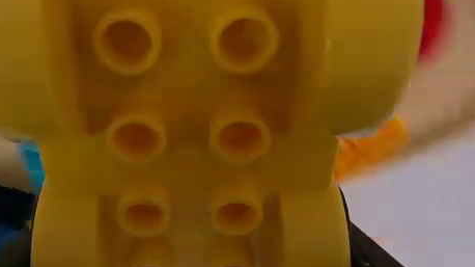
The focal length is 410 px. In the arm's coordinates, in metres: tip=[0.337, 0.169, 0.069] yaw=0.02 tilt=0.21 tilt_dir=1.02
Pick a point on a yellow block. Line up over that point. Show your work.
Yellow block: at (184, 95)
Spot straight below the gripper: (189, 238)
Error right in the image ≈ -0.002 m
Error up in the image ≈ 0.041 m
Image right, in the arm's axes = (cos(yaw), sin(yaw)) = (cos(0.02), sin(0.02)) = (1.000, 0.020)
Image up, in the arm's axes = (-sin(yaw), cos(yaw)) = (-0.020, 1.000)
Move = error right · image right + error up · image up = -0.002 · (1.000, 0.020) + 0.041 · (-0.020, 1.000) = (-0.003, 0.041) m
Target = tip + move = (0.337, 0.169) + (-0.003, 0.041) = (0.334, 0.210) m
Length of the move = √((-0.003)² + 0.041²) = 0.041 m
Lined up before moving (within 0.02 m)? 0.041 ≥ 0.02, so no
